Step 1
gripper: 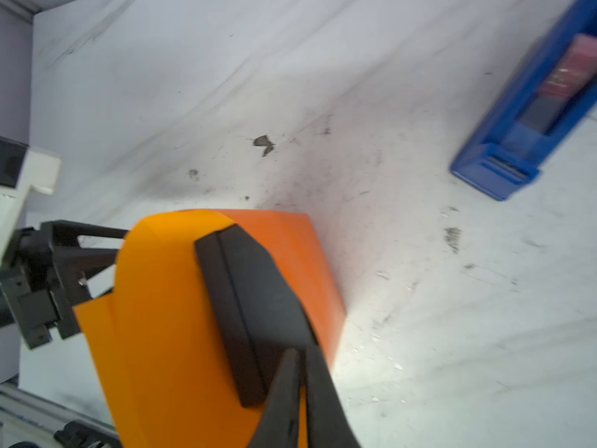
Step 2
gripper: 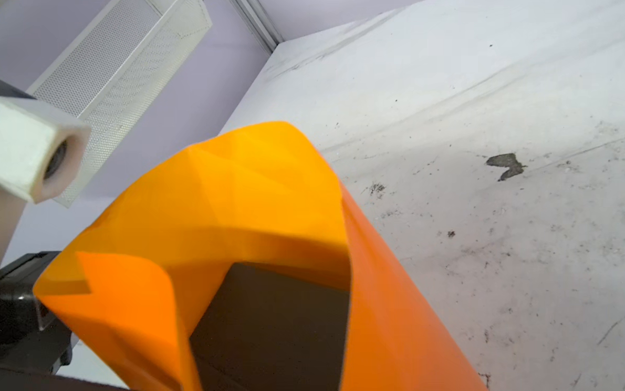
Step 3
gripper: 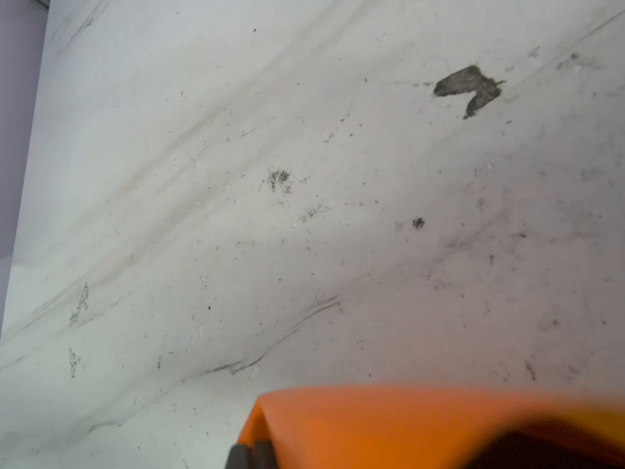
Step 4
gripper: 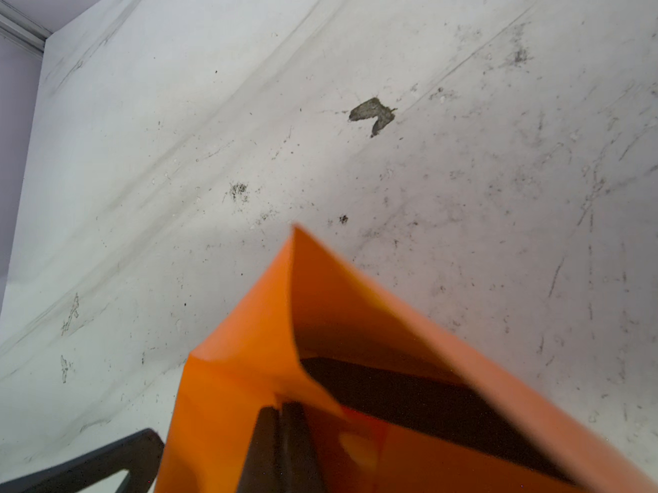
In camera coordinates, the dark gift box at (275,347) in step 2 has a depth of 16.1 centimeters.
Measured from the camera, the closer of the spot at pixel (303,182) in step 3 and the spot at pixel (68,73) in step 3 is the spot at pixel (303,182) in step 3.
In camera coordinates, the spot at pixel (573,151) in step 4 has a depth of 19.9 centimeters.
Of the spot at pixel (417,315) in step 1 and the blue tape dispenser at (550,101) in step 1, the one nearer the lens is the blue tape dispenser at (550,101) in step 1.
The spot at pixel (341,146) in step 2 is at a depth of 44.1 centimeters.
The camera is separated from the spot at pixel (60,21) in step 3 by 45.8 centimeters.
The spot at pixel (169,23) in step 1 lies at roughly 39.2 centimeters from the camera.
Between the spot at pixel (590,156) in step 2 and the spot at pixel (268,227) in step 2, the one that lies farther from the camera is the spot at pixel (590,156) in step 2.
